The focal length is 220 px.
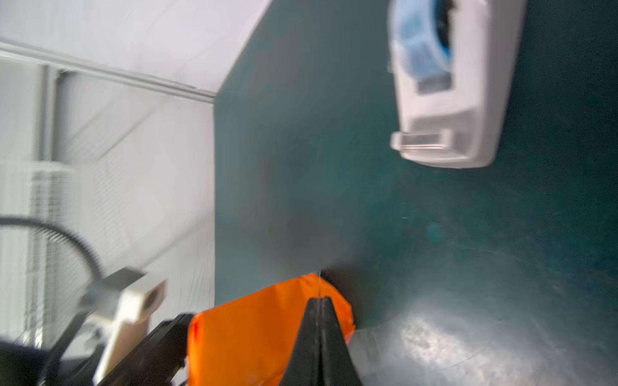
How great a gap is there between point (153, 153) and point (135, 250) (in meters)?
0.28

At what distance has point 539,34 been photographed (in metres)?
0.12

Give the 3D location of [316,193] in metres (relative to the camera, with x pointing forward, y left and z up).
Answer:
(0.271, -0.005, -0.005)

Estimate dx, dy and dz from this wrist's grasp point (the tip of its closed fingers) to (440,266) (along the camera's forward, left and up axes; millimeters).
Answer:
(62, -92, -2)

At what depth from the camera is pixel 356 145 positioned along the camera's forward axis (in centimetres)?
22.0

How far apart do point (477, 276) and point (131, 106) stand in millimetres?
880

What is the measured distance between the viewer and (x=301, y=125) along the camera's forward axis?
298mm

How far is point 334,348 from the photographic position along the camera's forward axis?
2.54 inches

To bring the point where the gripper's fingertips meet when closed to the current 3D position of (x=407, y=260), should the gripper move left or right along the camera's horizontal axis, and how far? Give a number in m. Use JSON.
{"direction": "right", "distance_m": 0.077}

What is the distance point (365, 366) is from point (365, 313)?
0.05 metres

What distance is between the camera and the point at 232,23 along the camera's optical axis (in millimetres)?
477

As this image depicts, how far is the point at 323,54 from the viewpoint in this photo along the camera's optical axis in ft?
0.86

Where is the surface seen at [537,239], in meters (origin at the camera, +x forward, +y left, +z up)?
(0.118, -0.123, -0.026)

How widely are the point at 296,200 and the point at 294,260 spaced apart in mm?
80

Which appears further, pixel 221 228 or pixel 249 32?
pixel 221 228

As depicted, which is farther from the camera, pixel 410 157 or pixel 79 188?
pixel 79 188

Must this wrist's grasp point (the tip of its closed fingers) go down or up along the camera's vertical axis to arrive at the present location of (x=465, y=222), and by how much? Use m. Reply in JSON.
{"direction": "up", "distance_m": 0.029}

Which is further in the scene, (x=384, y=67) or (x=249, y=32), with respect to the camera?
(x=249, y=32)

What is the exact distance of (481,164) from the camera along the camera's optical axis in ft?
0.43

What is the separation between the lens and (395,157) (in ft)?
0.61

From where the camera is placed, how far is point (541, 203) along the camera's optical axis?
0.385 feet

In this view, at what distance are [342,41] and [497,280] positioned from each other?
0.24 meters

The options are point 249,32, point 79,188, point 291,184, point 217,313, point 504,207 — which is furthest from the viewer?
point 79,188

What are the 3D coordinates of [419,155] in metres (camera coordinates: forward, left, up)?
(0.135, -0.067, 0.019)

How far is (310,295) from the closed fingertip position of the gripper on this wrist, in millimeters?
144

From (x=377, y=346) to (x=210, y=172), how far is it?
731 mm

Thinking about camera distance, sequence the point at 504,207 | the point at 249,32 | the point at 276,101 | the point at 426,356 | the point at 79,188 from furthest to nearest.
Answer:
the point at 79,188
the point at 249,32
the point at 276,101
the point at 426,356
the point at 504,207
